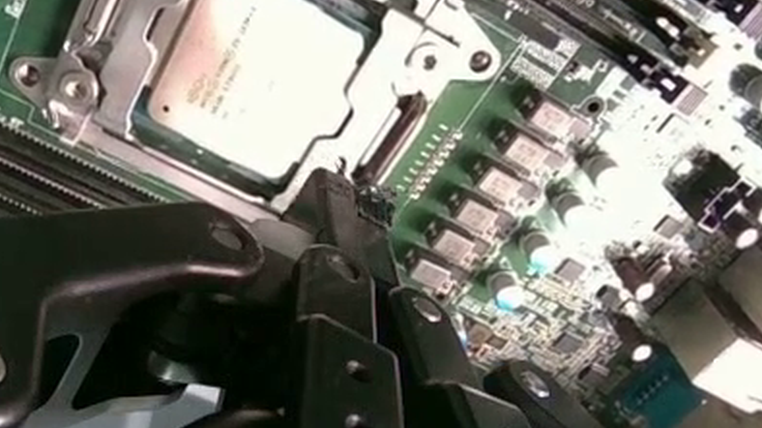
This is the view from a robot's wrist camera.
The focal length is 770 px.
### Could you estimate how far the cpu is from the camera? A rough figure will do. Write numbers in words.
seven inches

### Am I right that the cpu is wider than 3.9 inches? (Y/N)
N

